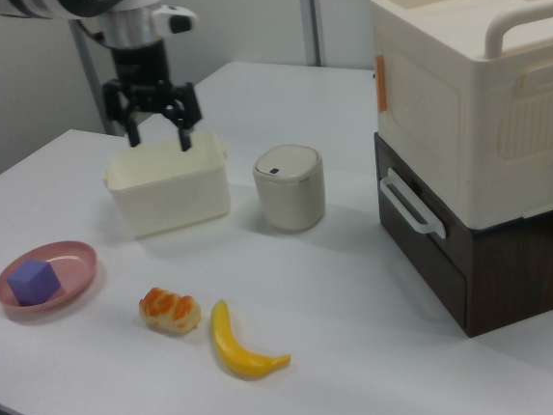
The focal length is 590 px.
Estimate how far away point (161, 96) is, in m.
0.851
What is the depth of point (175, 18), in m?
0.809
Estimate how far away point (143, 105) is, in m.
0.870
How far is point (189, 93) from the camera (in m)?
0.849
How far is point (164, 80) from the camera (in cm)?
84.2
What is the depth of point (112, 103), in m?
0.887
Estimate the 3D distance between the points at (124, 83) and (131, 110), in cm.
5.5
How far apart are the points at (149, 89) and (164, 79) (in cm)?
2.9
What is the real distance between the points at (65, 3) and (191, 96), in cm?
22.3
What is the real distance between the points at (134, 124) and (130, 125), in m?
0.010
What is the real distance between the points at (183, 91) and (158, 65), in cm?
5.0
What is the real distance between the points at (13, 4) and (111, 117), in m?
0.225
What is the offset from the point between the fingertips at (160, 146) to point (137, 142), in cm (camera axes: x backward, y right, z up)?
-1.4, -4.0, 0.7
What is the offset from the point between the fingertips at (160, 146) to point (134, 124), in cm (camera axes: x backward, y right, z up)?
-0.3, -4.2, 3.5
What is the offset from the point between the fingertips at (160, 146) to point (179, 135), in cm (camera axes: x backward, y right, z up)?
3.7, 3.8, 1.3
